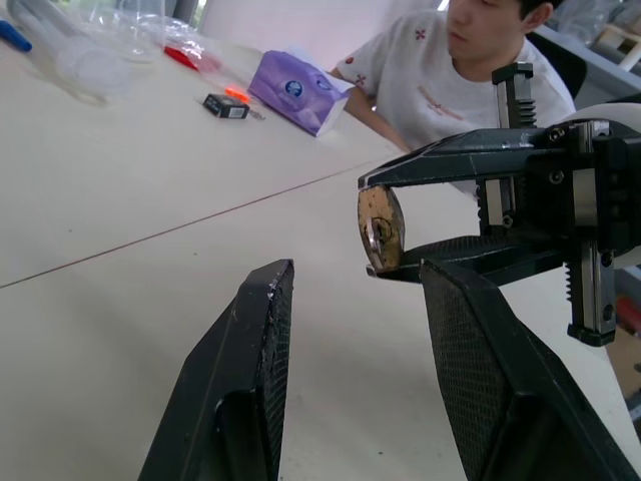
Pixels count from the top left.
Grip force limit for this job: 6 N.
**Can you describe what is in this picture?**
A black robot gripper holds a small tan and metallic object above a white table, with another pair of black gripper fingers in the foreground, a purple packet and other items on the table, and a person in a white shirt behind it.

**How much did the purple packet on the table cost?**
I can't tell its price from the photo.

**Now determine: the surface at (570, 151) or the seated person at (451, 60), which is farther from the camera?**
The seated person at (451, 60).

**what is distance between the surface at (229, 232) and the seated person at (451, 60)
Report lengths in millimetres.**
Around 726 millimetres, point to point.

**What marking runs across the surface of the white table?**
A thin dark red line

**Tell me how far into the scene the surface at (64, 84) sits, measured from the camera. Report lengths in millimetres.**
The camera is 327 millimetres from the surface at (64, 84).

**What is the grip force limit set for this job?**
6 N

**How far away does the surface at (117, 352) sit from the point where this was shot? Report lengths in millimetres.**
Around 174 millimetres.

